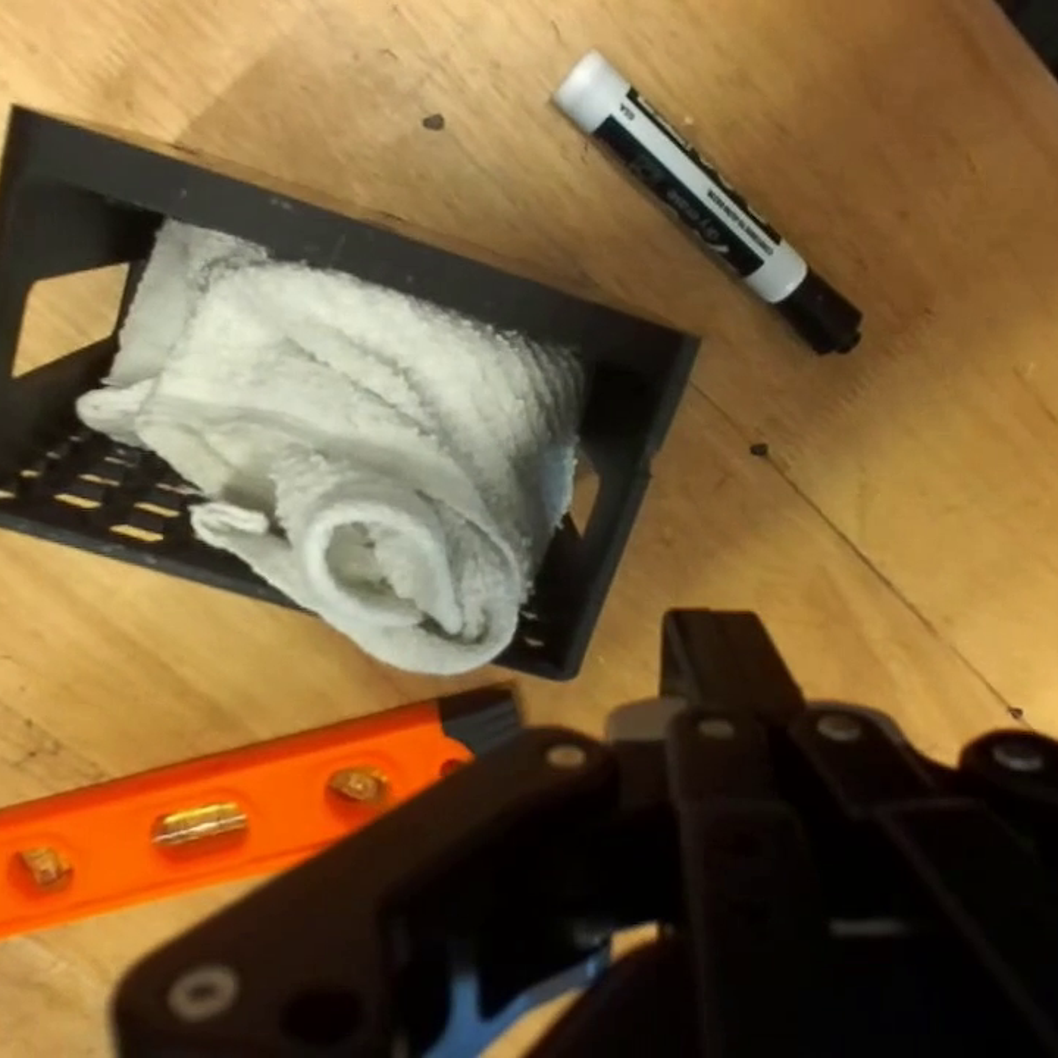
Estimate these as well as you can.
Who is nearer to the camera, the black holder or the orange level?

The black holder.

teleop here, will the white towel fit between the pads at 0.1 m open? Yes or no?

Yes.

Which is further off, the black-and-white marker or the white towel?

The black-and-white marker.

